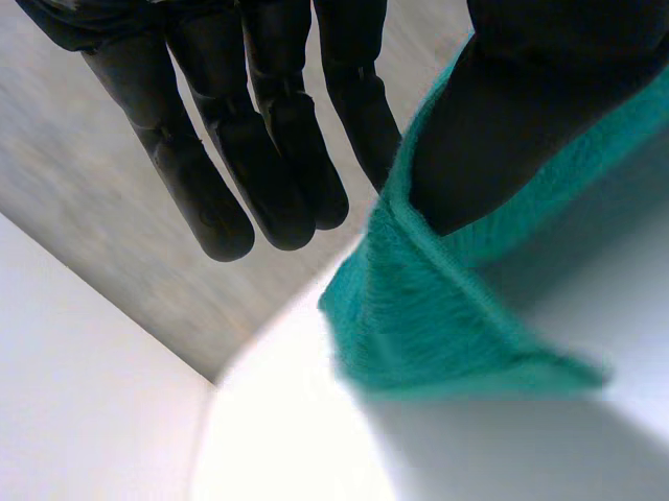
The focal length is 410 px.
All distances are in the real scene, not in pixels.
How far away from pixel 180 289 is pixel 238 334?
0.11 meters

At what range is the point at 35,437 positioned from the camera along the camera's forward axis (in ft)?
1.16

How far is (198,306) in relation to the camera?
0.61m

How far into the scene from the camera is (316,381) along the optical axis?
0.39 metres

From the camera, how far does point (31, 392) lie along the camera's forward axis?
385mm

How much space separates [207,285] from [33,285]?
20.9cm

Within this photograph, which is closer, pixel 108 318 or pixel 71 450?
pixel 71 450

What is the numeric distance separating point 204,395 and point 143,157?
1.128ft

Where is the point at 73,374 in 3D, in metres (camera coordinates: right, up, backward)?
(-0.280, -0.129, -0.435)

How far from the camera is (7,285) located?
45.7 cm

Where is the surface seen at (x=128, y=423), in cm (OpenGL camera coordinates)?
(-22.4, -18.3, -44.0)

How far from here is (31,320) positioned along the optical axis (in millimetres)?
445

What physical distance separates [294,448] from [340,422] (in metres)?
0.05

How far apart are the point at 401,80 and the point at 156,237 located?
1.364ft

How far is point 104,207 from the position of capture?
0.56 metres

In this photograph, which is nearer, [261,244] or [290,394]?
[290,394]

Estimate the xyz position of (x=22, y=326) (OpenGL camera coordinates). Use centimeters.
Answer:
(-33.2, -7.7, -43.1)

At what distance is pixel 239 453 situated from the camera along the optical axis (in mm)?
400

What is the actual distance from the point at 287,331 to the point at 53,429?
26.5 centimetres

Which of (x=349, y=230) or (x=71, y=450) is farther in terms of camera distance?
(x=349, y=230)

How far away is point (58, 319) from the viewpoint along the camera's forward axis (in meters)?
0.47
